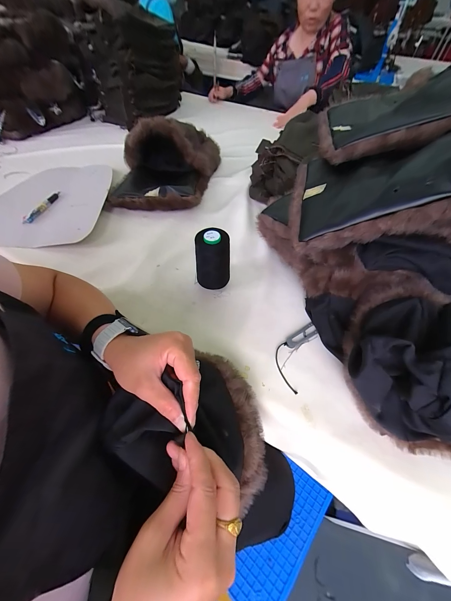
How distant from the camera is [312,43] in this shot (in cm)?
108.9

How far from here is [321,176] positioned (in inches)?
15.48

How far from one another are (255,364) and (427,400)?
0.689 ft

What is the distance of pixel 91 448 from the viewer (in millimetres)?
228

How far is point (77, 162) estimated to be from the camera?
760 mm

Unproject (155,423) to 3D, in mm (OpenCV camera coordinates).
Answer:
(-66, 116, 223)

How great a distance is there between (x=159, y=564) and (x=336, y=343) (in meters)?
0.333

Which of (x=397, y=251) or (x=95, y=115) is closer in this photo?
(x=397, y=251)

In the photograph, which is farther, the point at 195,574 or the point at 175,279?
the point at 175,279

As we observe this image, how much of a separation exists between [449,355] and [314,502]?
81.4 centimetres

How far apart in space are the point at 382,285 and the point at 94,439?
404 millimetres

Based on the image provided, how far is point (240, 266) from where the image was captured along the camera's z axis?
1.710 ft

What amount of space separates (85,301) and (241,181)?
57.8cm

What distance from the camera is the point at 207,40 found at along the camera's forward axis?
2016 millimetres

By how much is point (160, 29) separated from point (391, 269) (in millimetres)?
1161

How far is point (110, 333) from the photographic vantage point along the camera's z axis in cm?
26.9

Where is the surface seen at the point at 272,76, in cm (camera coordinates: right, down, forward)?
(24.4, -116.7, 123.3)

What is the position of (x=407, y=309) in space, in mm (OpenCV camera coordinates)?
(223, 10, 290)

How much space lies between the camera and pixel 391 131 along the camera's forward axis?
13.76 inches

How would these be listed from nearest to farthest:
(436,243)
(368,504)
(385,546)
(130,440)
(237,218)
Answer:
(130,440)
(436,243)
(368,504)
(237,218)
(385,546)

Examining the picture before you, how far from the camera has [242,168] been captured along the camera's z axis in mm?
778

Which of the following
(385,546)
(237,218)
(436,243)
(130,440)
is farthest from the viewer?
(385,546)

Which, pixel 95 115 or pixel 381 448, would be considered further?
pixel 95 115
